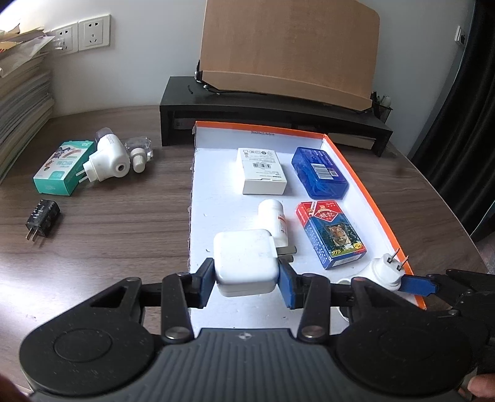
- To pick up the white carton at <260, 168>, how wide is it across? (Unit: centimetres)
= 6.2
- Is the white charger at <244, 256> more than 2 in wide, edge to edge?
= No.
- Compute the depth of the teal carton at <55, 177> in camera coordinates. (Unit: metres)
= 0.238
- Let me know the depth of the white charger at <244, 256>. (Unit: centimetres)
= 14.2
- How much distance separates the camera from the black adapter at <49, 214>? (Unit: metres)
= 0.213
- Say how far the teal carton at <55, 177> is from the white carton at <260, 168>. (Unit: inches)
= 11.6
